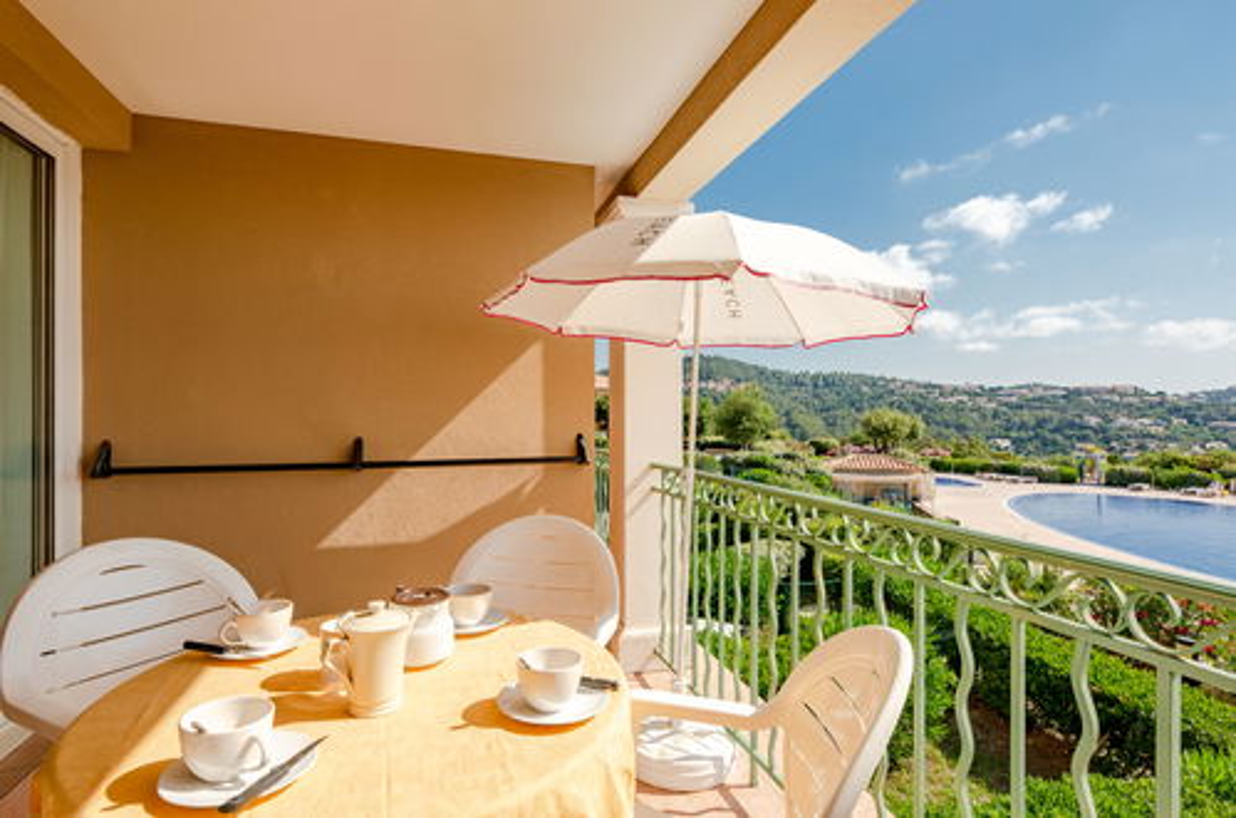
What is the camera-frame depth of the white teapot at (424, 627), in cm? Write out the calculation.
Edges: (423, 586), (423, 668)
Physical size across the line of sight: about 16.7 cm
Apparent size = 668 - 586 = 82 px
Focal length: about 660 px
Depth = focal length * physical size / apparent size = 660 * 16.7 / 82 = 134.4 cm
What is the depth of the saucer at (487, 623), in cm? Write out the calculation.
Edges: (456, 636), (505, 613)
Physical size across the line of sight: about 12.9 cm
Apparent size = sqrt((505 - 456)^2 + (636 - 613)^2) = 54 px
Depth = focal length * physical size / apparent size = 660 * 12.9 / 54 = 157.7 cm
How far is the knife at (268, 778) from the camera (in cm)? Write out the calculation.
Edges: (223, 813), (327, 738)
Physical size across the line of sight: about 17.2 cm
Apparent size = sqrt((327 - 223)^2 + (813 - 738)^2) = 128 px
Depth = focal length * physical size / apparent size = 660 * 17.2 / 128 = 88.7 cm
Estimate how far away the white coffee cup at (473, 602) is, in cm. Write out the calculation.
Edges: (470, 582), (470, 627)
Physical size across the line of sight: about 10.6 cm
Apparent size = 627 - 582 = 45 px
Depth = focal length * physical size / apparent size = 660 * 10.6 / 45 = 155.5 cm
